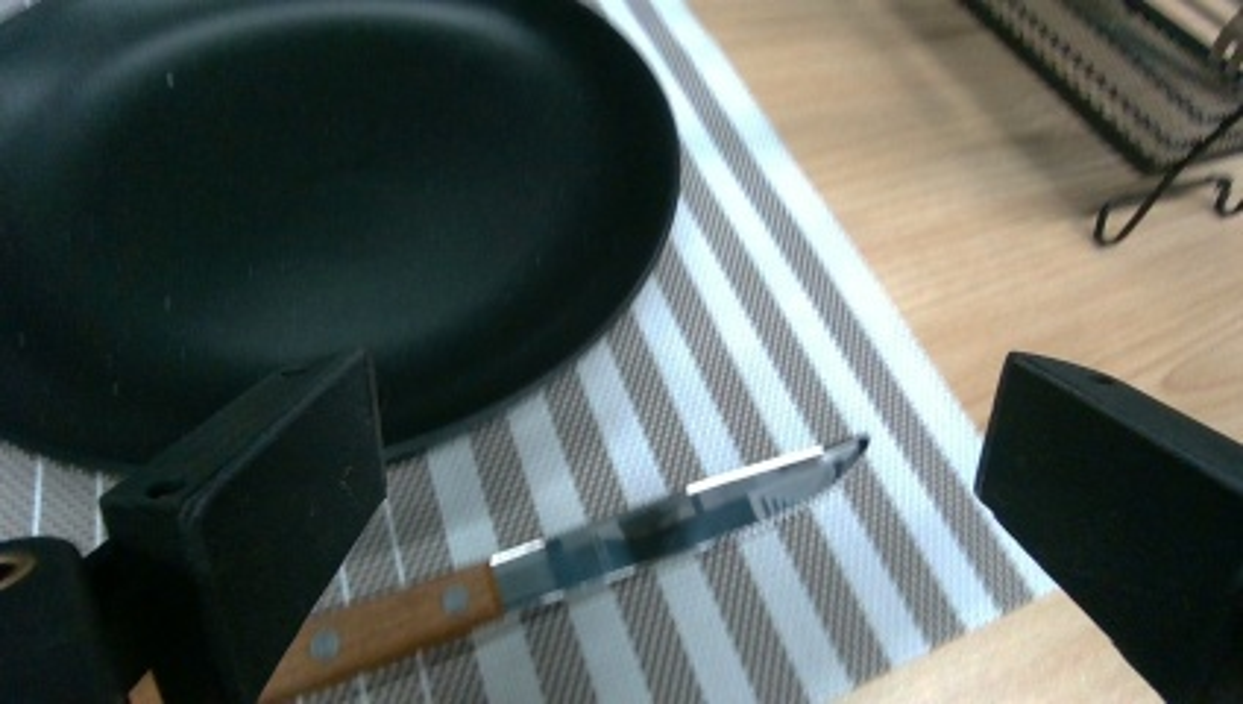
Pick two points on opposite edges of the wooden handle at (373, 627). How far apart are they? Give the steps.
Physical size ~ 1.3 cm
Edge pixels: (365, 602), (386, 663)
Size in pixels = sqrt((386 - 365)**2 + (663 - 602)**2) = 65 px
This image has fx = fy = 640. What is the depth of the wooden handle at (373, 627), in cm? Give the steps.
Distance = focal length * physical size / size in pixels = 640 * 1.3 / 65 = 12.8 cm
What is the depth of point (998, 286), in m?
0.215
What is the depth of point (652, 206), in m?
0.186
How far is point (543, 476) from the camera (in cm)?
16.6
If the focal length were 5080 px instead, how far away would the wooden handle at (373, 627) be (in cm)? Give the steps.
Distance = focal length * physical size / size in pixels = 5080 * 1.3 / 65 = 101.6 cm
